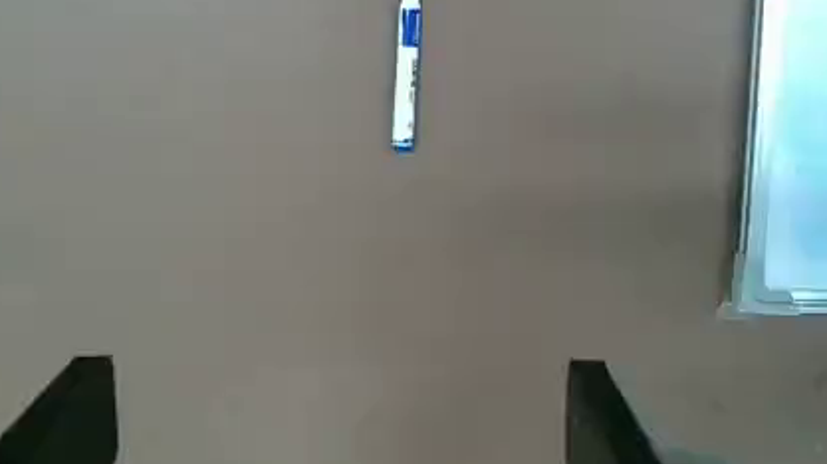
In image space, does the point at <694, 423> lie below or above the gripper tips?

below

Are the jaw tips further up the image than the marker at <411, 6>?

no

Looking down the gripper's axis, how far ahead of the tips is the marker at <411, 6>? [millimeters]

about 435 millimeters

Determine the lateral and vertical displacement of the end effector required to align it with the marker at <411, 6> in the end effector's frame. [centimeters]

right by 2.0 centimeters; up by 8.3 centimeters

